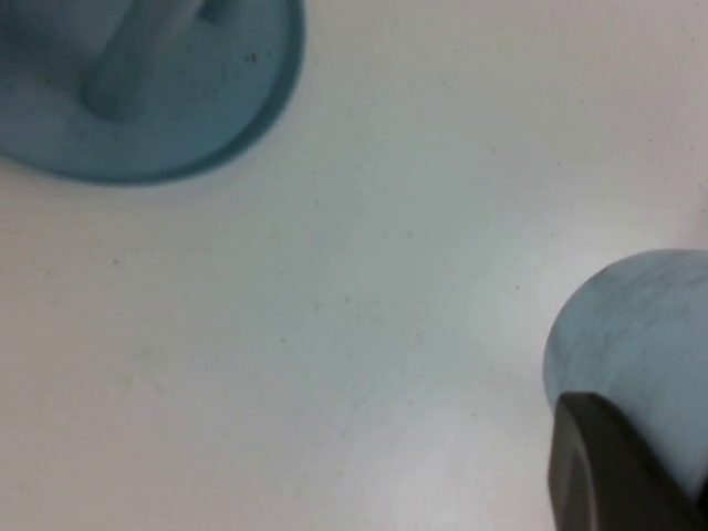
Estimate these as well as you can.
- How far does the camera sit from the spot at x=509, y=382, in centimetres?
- Around 41.4 centimetres
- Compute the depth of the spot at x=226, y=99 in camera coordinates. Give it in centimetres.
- Around 34.9 centimetres
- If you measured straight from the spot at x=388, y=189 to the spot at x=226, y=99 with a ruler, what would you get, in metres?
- Around 0.105 metres
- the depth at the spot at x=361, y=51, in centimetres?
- Around 40.4 centimetres
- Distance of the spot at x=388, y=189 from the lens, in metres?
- Around 0.393 metres
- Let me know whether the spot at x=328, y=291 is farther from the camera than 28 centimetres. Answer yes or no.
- Yes
